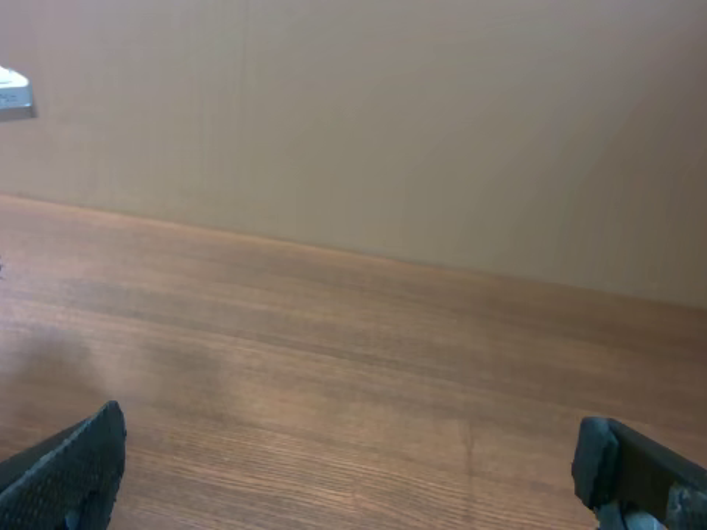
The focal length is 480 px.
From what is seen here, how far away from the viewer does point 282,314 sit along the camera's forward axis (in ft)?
1.569

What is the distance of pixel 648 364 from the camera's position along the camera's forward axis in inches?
18.77

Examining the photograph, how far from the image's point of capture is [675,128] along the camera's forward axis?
52.8 cm

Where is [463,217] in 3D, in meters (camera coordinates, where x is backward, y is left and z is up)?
(-0.602, -0.139, 0.060)

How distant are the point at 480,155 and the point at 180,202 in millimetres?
395

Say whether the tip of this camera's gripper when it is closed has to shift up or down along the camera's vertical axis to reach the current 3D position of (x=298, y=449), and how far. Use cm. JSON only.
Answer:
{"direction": "down", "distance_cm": 9.2}

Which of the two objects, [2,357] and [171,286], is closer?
[2,357]

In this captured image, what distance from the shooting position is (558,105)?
53.4cm

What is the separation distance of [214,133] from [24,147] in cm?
27.2

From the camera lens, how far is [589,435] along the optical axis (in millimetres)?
95

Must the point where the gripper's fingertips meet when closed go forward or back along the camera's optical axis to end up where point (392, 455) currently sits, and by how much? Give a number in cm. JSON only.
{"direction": "forward", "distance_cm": 23.7}

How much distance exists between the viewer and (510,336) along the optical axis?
494 millimetres

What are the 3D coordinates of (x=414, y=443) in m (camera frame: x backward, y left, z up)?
(-0.344, -0.044, -0.129)

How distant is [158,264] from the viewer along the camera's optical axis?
54.0 cm

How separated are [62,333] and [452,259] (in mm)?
443

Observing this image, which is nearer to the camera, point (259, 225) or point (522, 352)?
point (522, 352)

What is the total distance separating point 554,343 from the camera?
1.605ft

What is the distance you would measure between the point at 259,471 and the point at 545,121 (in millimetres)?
472

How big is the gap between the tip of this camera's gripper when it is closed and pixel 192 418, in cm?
28.0

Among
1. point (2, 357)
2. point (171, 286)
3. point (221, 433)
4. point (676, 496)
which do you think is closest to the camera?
point (676, 496)

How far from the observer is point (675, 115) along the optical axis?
52.2cm

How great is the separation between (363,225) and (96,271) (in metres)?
0.314

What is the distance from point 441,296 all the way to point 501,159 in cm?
17.9

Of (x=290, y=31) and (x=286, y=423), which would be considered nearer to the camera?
(x=286, y=423)

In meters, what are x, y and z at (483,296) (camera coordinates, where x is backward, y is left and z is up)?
(-0.566, -0.155, -0.038)

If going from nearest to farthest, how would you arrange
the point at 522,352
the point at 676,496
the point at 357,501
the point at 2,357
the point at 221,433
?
the point at 676,496
the point at 357,501
the point at 221,433
the point at 2,357
the point at 522,352

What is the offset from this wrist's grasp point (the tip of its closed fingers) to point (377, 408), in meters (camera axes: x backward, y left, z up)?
(-0.278, -0.018, -0.078)
